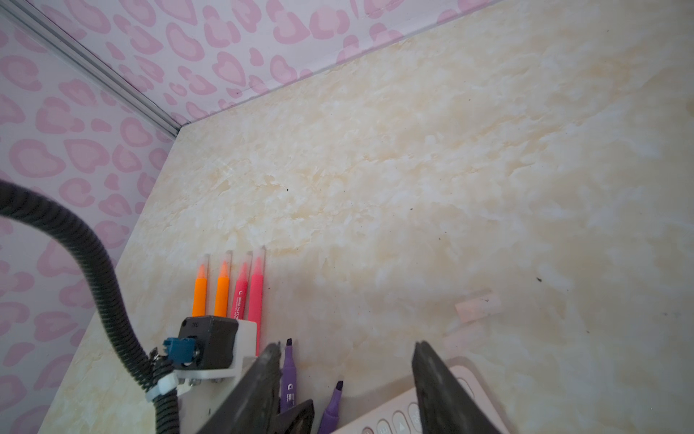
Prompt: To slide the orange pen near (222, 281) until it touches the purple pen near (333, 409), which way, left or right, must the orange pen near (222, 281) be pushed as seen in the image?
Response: Right

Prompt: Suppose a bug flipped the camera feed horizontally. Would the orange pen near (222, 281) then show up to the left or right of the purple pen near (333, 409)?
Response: Right

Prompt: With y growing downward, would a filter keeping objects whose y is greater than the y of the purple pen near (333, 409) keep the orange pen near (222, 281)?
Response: No

